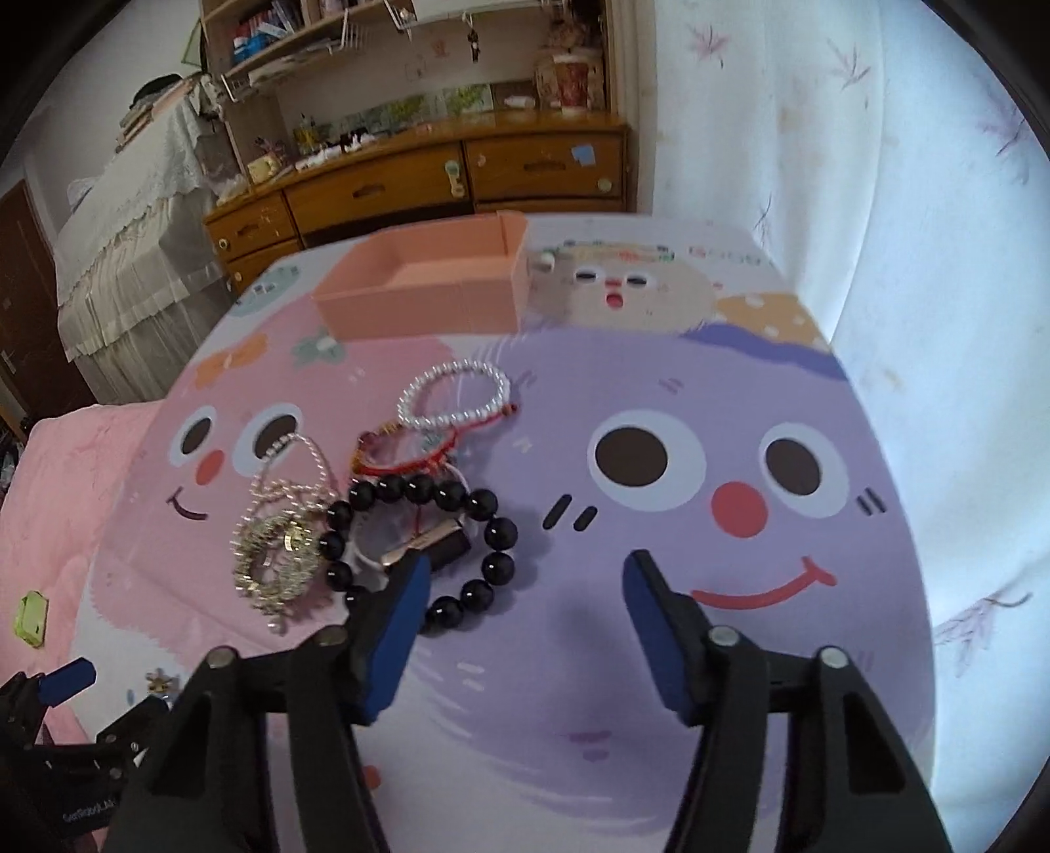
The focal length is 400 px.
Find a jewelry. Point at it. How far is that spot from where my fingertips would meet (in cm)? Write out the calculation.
Where the fingertips would meet: pixel (530, 562), depth ≈ 12.9 cm
Jewelry: pixel (468, 365), depth ≈ 26.8 cm
Ahead = object depth − fingertip depth = 26.8 − 12.9 = 13.9 cm
Right of the fingertips ≈ -4.1 cm
Down from the fingertips ≈ -9.5 cm
Distance = √(ahead² + right² + down²) = √(13.9² + (-4.1)² + (-9.5)²) = 17.3 cm
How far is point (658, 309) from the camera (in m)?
0.296
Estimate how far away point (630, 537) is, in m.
0.191
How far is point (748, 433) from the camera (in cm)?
21.9
